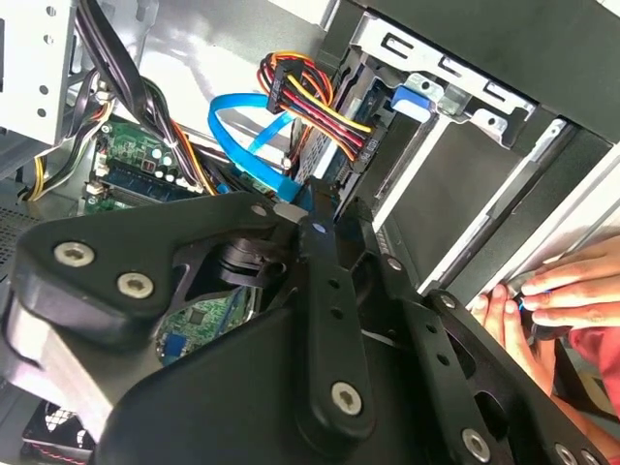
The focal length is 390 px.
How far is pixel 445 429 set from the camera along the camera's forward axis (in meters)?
0.066

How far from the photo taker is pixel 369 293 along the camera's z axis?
0.117 m

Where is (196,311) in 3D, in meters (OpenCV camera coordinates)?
(-0.123, 0.089, 0.422)

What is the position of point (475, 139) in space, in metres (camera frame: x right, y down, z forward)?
(0.106, -0.058, 0.244)

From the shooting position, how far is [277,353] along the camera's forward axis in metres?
0.075

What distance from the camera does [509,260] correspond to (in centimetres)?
19.4

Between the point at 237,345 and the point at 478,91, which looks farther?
the point at 478,91

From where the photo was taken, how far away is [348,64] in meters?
0.228

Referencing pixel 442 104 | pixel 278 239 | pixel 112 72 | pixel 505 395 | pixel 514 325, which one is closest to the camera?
pixel 505 395

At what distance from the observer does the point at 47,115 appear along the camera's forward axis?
0.159 metres

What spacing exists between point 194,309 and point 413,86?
343 millimetres

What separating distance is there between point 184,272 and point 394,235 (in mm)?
239

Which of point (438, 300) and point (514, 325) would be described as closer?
point (438, 300)

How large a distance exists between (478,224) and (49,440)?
0.362m

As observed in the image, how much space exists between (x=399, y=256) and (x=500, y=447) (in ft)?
0.728

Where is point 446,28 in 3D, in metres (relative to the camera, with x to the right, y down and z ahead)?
(0.049, -0.072, 0.136)

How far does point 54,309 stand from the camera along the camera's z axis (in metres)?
0.063

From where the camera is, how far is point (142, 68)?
301 millimetres

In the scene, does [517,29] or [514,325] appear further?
[514,325]

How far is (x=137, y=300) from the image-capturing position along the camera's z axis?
0.215ft

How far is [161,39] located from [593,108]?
28.2cm

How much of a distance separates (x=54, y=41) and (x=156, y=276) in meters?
0.127

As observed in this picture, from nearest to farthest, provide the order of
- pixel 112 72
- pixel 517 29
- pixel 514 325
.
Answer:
pixel 517 29
pixel 112 72
pixel 514 325
